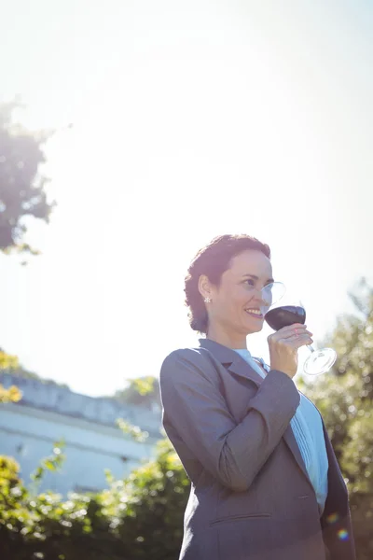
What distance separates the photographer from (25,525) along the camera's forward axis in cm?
527

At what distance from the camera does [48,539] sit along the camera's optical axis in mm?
5246

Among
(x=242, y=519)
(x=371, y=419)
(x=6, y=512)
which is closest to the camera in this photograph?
(x=242, y=519)

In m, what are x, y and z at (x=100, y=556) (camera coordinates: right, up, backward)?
(-0.86, -2.74, -5.29)

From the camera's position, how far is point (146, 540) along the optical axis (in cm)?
575

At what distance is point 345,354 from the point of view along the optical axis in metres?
13.8

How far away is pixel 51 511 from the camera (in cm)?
548

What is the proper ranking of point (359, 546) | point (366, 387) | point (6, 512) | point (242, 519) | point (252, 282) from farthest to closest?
point (366, 387) > point (359, 546) > point (6, 512) > point (252, 282) > point (242, 519)

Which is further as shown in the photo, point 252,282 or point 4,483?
point 4,483

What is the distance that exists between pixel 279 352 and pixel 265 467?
39 centimetres

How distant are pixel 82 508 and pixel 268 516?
4.58m

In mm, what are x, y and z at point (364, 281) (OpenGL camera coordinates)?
(6370, -50, -19125)

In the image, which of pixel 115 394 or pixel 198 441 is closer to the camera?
pixel 198 441

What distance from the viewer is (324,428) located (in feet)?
7.21

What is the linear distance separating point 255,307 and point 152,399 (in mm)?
56679

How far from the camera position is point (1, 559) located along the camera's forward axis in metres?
4.95

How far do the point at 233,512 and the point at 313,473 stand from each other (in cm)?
40

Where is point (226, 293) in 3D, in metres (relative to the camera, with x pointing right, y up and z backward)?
(0.17, -0.06, -2.24)

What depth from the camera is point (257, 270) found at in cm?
223

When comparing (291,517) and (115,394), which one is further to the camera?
(115,394)

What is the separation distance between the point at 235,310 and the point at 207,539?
88 cm

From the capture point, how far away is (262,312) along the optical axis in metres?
2.19

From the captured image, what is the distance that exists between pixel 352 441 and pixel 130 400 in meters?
51.3
